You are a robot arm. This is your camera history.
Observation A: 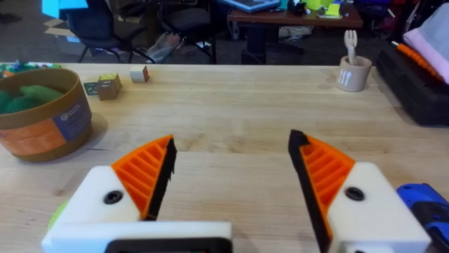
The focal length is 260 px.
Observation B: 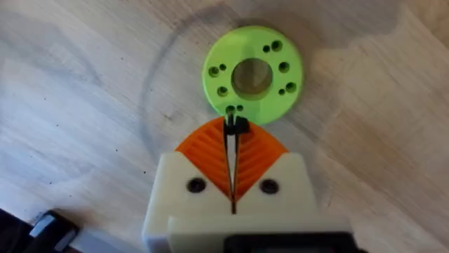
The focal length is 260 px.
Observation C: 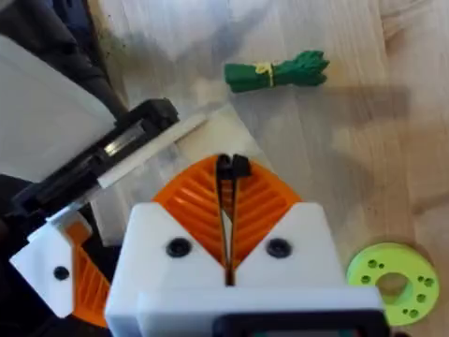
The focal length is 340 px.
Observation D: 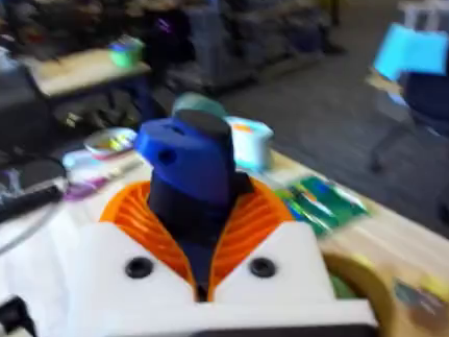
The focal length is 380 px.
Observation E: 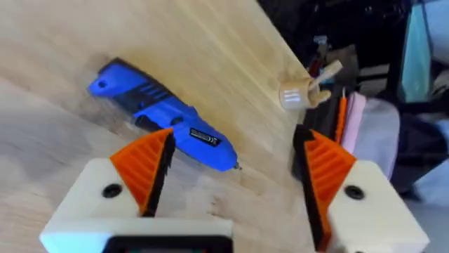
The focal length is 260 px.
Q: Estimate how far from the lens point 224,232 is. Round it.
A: approx. 9cm
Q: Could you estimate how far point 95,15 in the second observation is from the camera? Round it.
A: approx. 24cm
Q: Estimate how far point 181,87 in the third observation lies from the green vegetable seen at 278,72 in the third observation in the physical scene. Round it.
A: approx. 11cm
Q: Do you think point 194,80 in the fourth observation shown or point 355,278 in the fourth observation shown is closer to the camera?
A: point 355,278 in the fourth observation shown
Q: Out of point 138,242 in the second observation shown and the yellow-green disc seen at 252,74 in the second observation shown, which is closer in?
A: the yellow-green disc seen at 252,74 in the second observation shown
